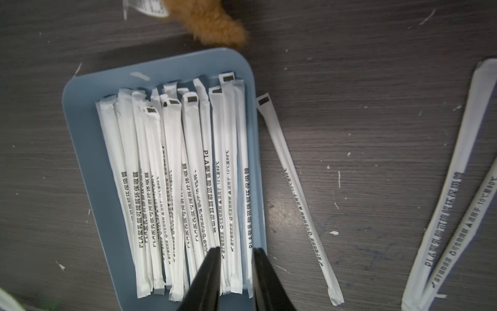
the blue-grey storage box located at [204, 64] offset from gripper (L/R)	33 millimeters to the left
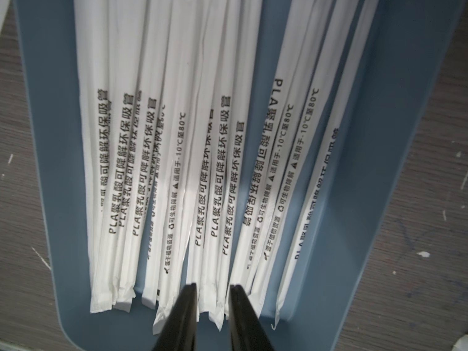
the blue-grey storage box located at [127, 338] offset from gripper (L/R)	71 millimeters to the left
